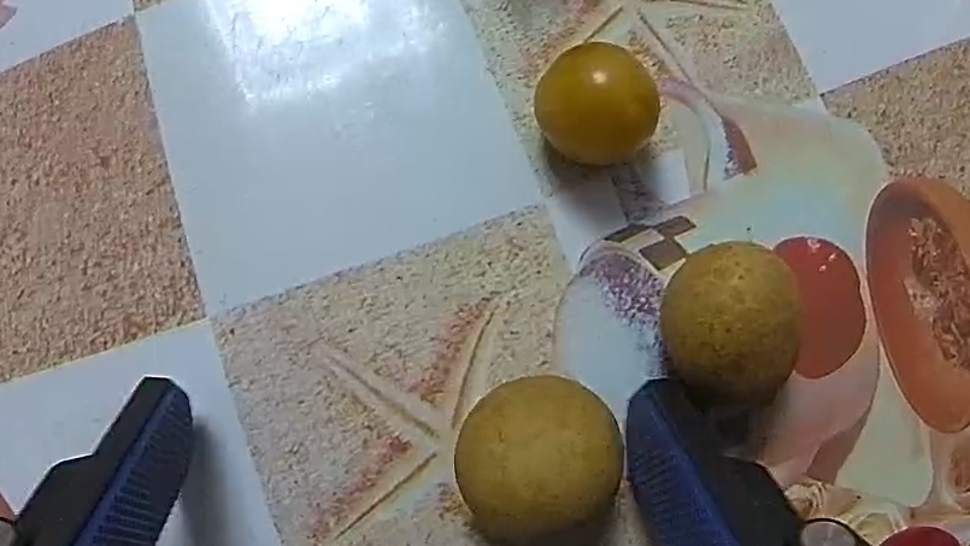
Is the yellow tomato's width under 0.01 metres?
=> no
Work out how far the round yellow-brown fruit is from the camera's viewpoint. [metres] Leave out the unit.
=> 0.100
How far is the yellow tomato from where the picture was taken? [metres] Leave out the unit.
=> 0.117
